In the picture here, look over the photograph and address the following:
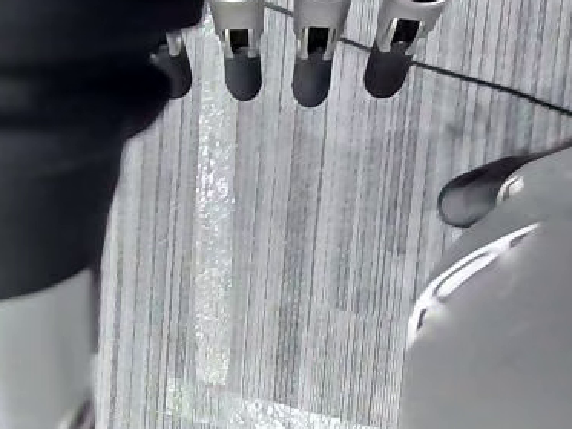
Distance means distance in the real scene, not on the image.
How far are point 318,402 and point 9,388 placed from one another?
0.611 m

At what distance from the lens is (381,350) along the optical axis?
60.6 cm

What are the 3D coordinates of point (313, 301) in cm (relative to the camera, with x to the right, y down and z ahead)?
(3.4, 11.2, 62.0)

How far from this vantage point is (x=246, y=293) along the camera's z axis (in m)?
0.641

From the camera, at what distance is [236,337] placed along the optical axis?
65.1 cm

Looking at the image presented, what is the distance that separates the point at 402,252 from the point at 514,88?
8.72 inches

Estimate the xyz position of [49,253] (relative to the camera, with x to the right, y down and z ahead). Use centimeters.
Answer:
(-3.2, 0.5, 6.0)

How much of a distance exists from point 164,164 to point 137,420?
0.385 meters

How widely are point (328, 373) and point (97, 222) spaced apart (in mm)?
599

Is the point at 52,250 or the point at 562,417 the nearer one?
the point at 52,250

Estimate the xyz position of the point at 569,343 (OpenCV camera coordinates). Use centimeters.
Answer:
(10.1, 4.6, 18.4)

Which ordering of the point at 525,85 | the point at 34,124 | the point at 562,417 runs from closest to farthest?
the point at 34,124
the point at 562,417
the point at 525,85

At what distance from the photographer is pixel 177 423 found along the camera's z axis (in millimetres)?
679

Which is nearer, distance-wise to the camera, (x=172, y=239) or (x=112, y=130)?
(x=112, y=130)

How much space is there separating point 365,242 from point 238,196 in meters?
0.175

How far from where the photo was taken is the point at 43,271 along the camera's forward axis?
0.198 feet

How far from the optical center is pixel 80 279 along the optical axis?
6.5cm

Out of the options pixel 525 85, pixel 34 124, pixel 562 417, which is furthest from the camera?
pixel 525 85

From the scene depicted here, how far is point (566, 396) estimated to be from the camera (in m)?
0.170

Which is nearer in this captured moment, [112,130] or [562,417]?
[112,130]

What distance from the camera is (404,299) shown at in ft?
1.948

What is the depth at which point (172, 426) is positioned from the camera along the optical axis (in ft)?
2.234

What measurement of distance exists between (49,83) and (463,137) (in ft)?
1.834
